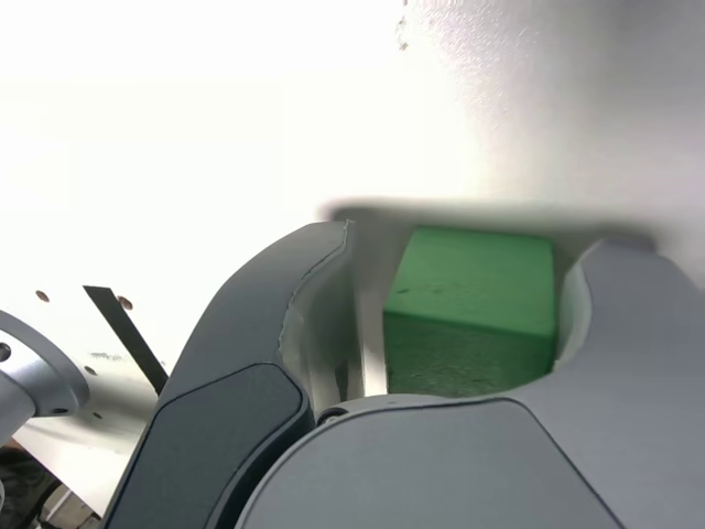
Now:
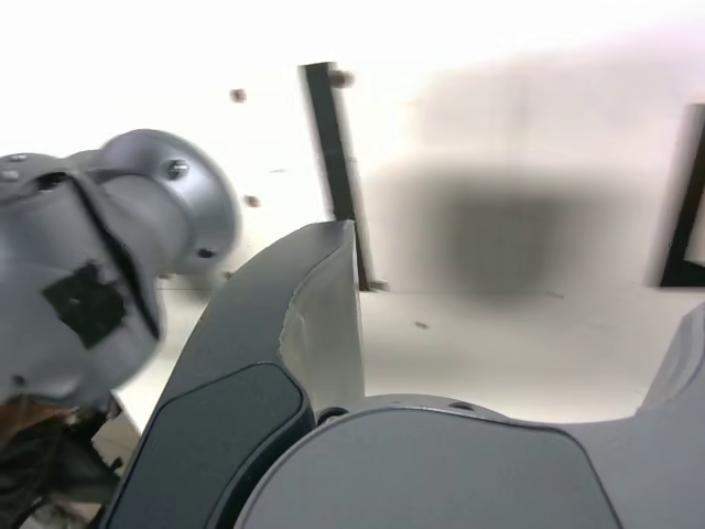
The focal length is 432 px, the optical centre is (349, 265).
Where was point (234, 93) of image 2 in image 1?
[39, 293]
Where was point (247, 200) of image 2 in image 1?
[86, 369]
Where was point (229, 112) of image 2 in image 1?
[41, 306]
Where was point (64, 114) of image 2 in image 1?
out of view
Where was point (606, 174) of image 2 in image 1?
hidden
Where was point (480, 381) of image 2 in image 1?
out of view
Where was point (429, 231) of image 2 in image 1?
hidden
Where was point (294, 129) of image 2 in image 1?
[100, 329]
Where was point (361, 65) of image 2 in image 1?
[136, 296]
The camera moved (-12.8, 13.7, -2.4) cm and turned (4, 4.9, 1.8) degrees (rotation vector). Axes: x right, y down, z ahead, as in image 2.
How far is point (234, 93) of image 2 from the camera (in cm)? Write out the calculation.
In image 1: (39, 293)
Lens distortion: small
Corrected for the turn = (39, 293) rotated by (-4, -4.9, -1.8) degrees = (-22, 338)
Disparity in x = -22 - 234 = -256 px
Pixels from centre = -22 - 349 = -371 px
Depth = (focal length * move right - pixels from centre * move ahead) / disparity = (432 * (-12.8) - (-371) * (-2.4)) / (-256) = (-5529.6 - 890.4) / (-256) = -6420 / (-256) = 25.1 cm
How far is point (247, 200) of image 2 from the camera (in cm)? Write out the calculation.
In image 1: (86, 369)
Lens distortion: small
Corrected for the turn = (86, 369) rotated by (-4, -4.9, -1.8) degrees = (30, 418)
Disparity in y = 418 - 200 = 218 px
Pixels from centre = 418 - 265 = 153 px
Depth = (focal length * move down - pixels from centre * move ahead) / disparity = (432 * 13.7 - 153 * (-2.4)) / 218 = (5918.4 - (-367.2)) / 218 = 6285.6 / 218 = 28.8 cm
